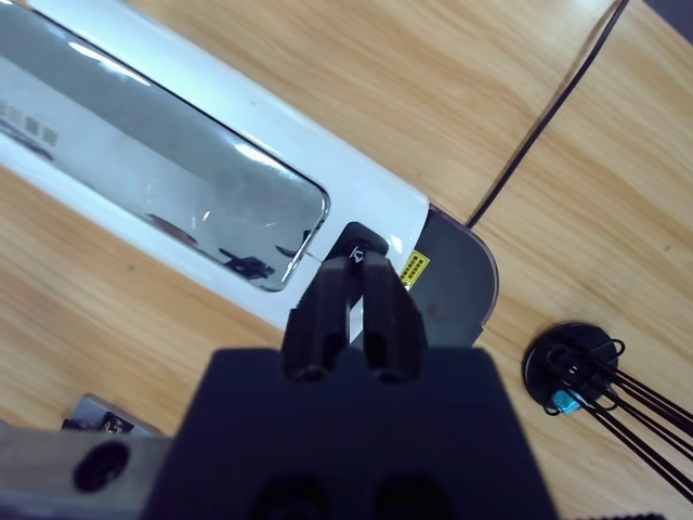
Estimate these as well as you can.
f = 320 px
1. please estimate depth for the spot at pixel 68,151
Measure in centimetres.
12.7 centimetres
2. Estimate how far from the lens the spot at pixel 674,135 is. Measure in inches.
13.0 inches
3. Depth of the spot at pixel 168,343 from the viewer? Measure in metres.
0.372 metres
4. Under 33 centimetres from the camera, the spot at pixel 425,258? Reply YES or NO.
YES
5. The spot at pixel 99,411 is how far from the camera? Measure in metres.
0.376 metres
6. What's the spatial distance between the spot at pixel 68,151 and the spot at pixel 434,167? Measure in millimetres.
296 millimetres
